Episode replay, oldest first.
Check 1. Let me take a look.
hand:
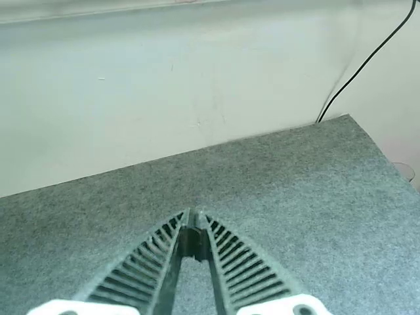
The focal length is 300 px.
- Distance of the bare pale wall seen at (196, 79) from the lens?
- ~36.2 centimetres
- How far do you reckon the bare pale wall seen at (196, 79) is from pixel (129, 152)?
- ~14.1 centimetres
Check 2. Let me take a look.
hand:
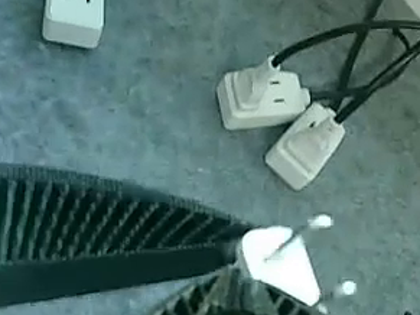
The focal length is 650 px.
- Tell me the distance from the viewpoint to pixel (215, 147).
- ~37.2 centimetres
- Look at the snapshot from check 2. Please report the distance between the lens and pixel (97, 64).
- ~37.0 centimetres
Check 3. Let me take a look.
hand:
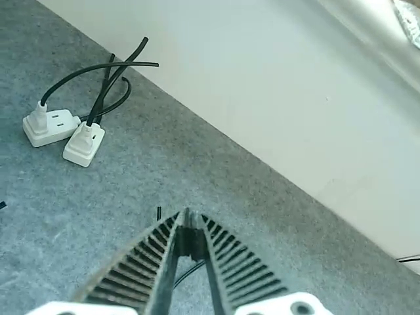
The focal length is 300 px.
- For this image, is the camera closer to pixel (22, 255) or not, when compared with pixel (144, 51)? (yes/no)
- yes
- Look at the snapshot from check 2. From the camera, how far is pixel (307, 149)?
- ~36.6 centimetres
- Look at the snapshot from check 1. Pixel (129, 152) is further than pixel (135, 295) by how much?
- ~32.9 centimetres
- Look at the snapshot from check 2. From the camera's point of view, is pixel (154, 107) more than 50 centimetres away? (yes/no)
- no
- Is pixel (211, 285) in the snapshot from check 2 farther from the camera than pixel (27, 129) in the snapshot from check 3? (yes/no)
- no
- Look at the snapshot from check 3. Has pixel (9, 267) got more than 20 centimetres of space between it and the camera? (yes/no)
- yes
